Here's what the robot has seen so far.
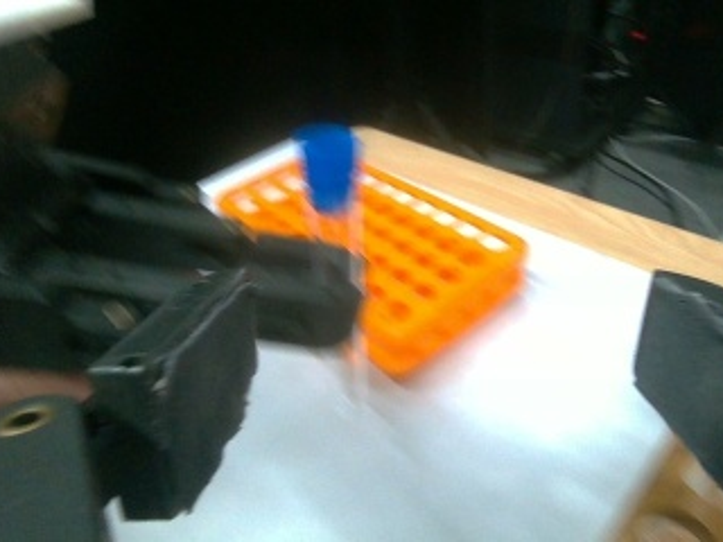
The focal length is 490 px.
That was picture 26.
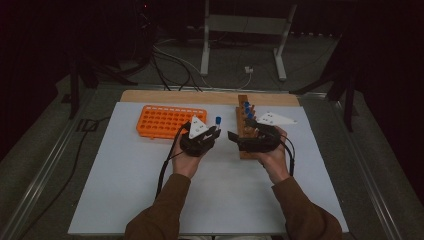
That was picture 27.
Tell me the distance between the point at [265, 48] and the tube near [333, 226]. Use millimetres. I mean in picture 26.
About 1226 mm, straight-line.

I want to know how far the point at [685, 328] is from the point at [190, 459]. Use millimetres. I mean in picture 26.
Roughly 77 mm in a straight line.

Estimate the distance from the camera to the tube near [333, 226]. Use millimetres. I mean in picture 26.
Looks like 136 mm.

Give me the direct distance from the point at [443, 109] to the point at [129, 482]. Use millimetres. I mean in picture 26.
Just about 1654 mm.

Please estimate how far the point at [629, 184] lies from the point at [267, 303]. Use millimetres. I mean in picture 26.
Close to 1691 mm.

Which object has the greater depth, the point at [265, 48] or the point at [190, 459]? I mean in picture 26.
The point at [265, 48], by depth.

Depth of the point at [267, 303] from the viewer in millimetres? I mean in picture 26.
143 mm, roughly.

